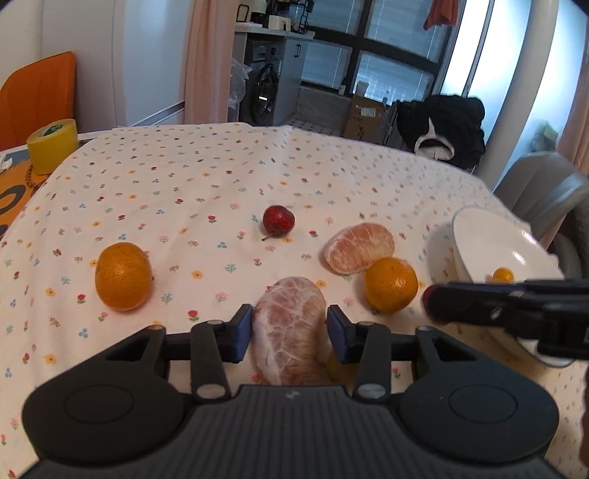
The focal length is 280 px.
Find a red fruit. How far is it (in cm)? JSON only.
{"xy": [279, 220], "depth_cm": 21.2}
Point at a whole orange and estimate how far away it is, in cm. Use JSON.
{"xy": [391, 285], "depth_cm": 17.1}
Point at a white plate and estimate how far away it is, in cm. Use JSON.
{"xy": [487, 241], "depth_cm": 25.6}
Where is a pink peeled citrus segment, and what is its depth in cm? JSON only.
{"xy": [356, 247], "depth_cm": 20.9}
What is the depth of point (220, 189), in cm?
25.6
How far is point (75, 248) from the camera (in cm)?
17.2
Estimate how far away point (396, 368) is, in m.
0.157
